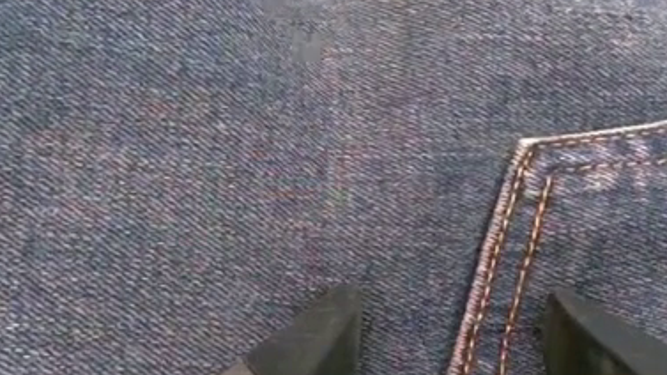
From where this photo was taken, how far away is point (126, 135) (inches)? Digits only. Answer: 4.8
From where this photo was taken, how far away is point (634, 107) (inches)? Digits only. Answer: 4.8
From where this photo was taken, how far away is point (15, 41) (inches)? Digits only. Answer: 5.0
